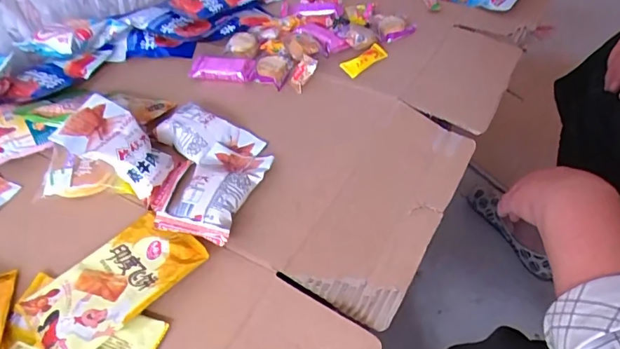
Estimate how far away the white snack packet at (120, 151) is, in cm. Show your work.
Edges: (71, 114), (167, 176)
Real span ~ 12.4 cm
Span in the image = sqrt((167 - 71)**2 + (176 - 114)**2) = 114 px
Focal length ~ 440 px
Distance from the camera = focal length * real span / span in the image = 440 * 12.4 / 114 = 47.9 cm
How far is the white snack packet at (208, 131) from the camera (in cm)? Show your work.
Edges: (171, 114), (255, 156)
Real span ~ 11.1 cm
Span in the image = sqrt((255 - 171)**2 + (156 - 114)**2) = 94 px
Distance from the camera = focal length * real span / span in the image = 440 * 11.1 / 94 = 52.0 cm
